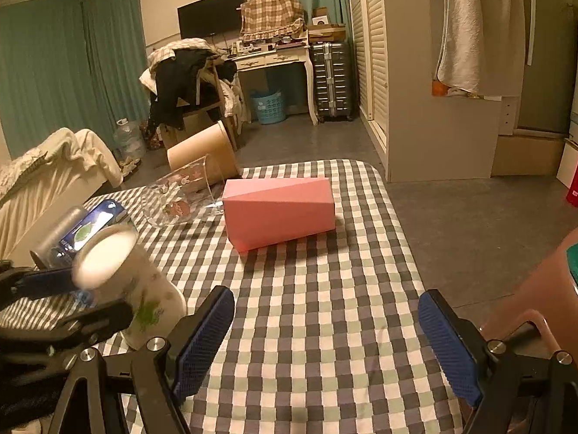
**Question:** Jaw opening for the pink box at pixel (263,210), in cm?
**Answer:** Looks like 5.7 cm.

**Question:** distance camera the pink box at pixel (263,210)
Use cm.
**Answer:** Around 22.3 cm.

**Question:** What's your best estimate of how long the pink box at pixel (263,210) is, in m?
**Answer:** About 0.095 m, I think.

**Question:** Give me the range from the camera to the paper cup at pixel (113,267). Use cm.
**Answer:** It's about 12.4 cm away.

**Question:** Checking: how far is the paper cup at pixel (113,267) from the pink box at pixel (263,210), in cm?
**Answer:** Around 13.0 cm.

